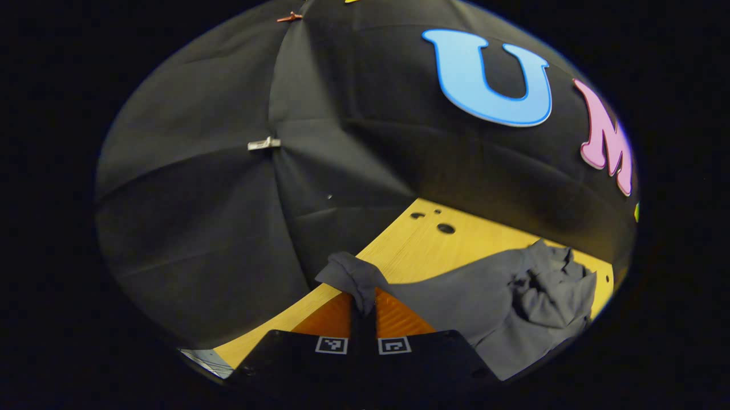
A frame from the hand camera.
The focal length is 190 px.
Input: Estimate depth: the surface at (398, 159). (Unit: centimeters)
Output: ~52.9 cm
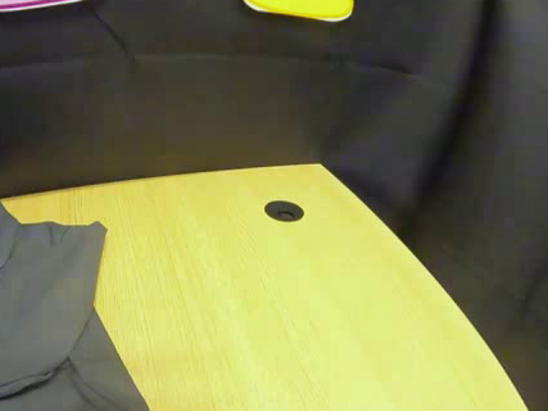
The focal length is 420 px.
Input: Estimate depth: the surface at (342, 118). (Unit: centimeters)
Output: ~67.9 cm
